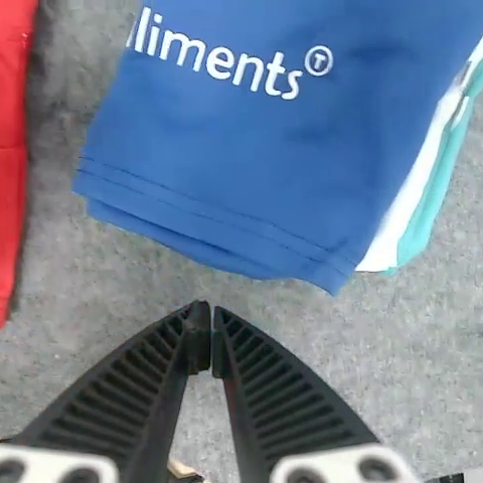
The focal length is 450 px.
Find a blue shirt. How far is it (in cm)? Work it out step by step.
Pixel: (292, 151)
Opposite edges: (129, 37), (450, 175)
Apparent size = √((450 − 129)² + (175 − 37)²) = 349 px
Physical size ≈ 17.4 cm
Distance from the camera = focal length × physical size / apparent size = 450 × 17.4 / 349 = 22.4 cm
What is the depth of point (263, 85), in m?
0.206
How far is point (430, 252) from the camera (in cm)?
28.2
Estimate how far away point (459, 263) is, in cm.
28.6
